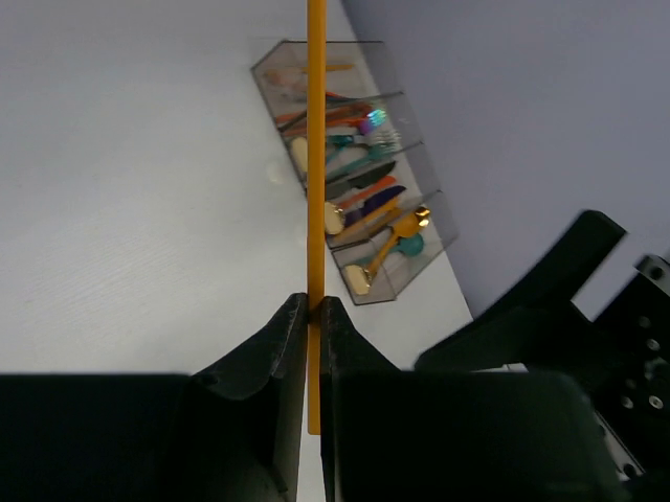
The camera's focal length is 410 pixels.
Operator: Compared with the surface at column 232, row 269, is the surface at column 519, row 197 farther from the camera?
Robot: Yes
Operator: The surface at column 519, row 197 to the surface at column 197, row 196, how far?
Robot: 51.3 centimeters
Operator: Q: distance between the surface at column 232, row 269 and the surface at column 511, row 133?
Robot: 48.3 centimeters
